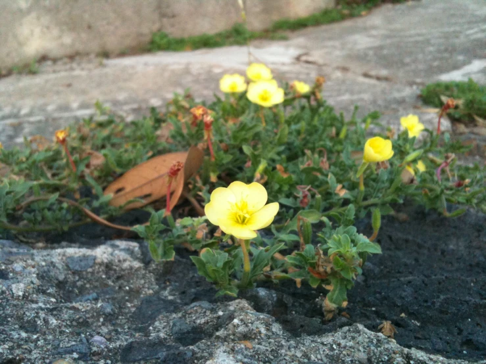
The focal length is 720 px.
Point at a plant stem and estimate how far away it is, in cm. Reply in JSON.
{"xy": [245, 264], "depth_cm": 30.3}
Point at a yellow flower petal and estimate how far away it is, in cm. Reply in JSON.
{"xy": [237, 229], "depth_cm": 28.9}
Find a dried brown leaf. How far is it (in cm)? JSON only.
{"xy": [153, 179], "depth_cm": 41.1}
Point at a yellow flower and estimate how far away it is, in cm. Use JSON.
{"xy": [241, 209], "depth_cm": 30.0}
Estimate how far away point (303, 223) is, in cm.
34.1
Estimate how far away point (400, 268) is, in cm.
34.5
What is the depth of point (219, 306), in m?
0.303
